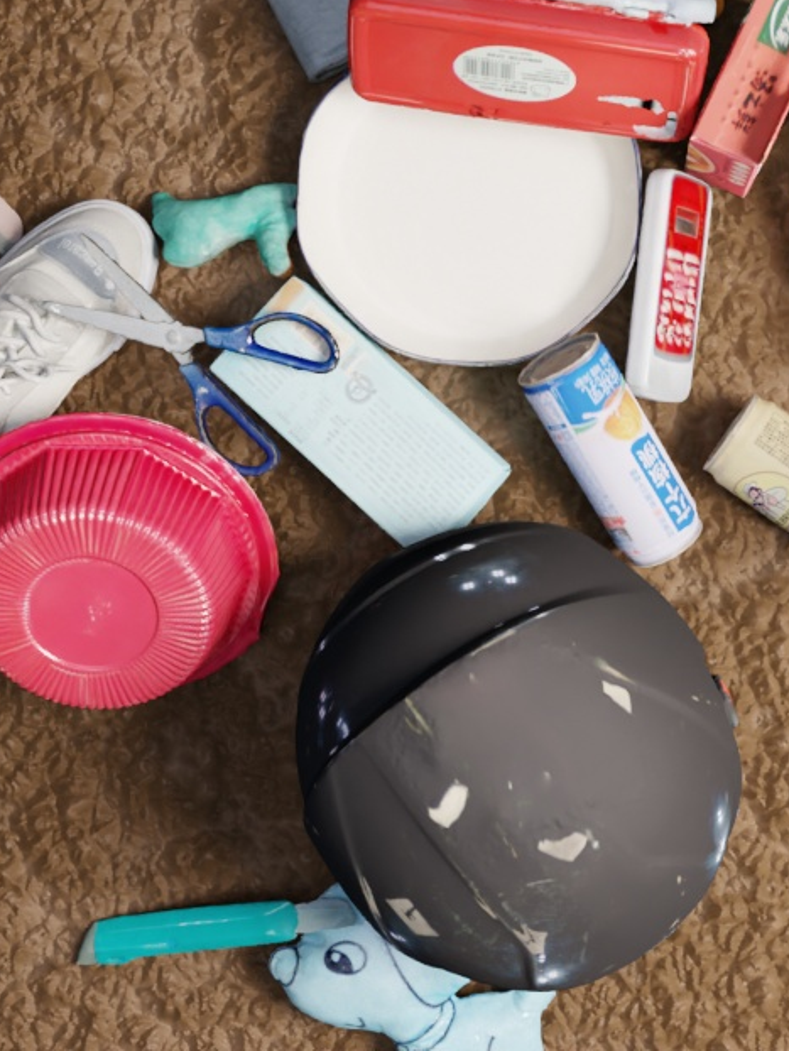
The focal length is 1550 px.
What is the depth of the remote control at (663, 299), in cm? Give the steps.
Edge pixels: (682, 171), (654, 401)
Actual size across the view: about 13.8 cm
Size in pixels = sqrt((682 - 654)^2 + (401 - 171)^2) = 232 px
Depth = focal length * actual size / size in pixels = 1550 * 13.8 / 232 = 92.2 cm
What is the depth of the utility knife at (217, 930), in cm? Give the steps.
Edge pixels: (80, 944), (354, 909)
Actual size across the view: about 16.5 cm
Size in pixels = sqrt((354 - 80)^2 + (944 - 909)^2) = 276 px
Depth = focal length * actual size / size in pixels = 1550 * 16.5 / 276 = 92.7 cm
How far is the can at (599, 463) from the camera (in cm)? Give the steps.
Edge pixels: (550, 347), (677, 556)
Actual size across the view: about 14.3 cm
Size in pixels = sqrt((677 - 550)^2 + (556 - 347)^2) = 245 px
Depth = focal length * actual size / size in pixels = 1550 * 14.3 / 245 = 90.5 cm
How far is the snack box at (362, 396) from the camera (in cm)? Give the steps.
Edge pixels: (262, 309), (483, 509)
Actual size across the view: about 17.8 cm
Size in pixels = sqrt((483 - 262)^2 + (509 - 309)^2) = 298 px
Depth = focal length * actual size / size in pixels = 1550 * 17.8 / 298 = 92.6 cm
